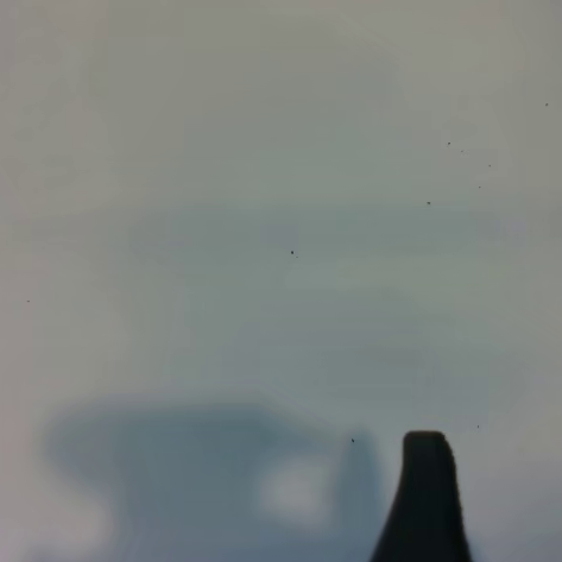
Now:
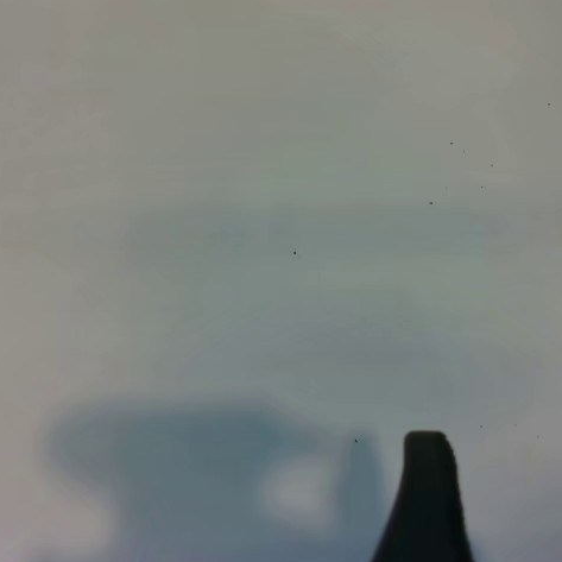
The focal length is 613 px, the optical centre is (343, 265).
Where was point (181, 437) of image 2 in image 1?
[183, 436]
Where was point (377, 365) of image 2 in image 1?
[379, 364]
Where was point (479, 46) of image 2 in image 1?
[481, 46]
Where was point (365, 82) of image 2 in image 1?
[367, 81]
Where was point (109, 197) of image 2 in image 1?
[112, 196]
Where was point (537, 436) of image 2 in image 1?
[540, 435]
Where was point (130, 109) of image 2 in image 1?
[132, 108]
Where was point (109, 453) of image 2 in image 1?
[112, 451]
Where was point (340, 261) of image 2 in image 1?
[342, 260]
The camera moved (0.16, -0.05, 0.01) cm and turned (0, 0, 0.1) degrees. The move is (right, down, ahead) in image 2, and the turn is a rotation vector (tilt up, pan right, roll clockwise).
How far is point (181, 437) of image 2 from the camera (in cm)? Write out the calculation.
Match in image 1: (183, 436)
Lens distortion: small
With the camera's turn undone = (183, 436) rotated by (0, 0, -0.1) degrees = (183, 436)
Shift in x = 183 - 181 = 2 px, too small to triangulate
Depth ≈ 30.4 cm
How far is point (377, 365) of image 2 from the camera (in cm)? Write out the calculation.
Match in image 1: (379, 364)
Lens distortion: small
With the camera's turn undone = (379, 364) rotated by (0, 0, -0.1) degrees = (379, 364)
Shift in x = 379 - 377 = 2 px, too small to triangulate
Depth ≈ 31.6 cm
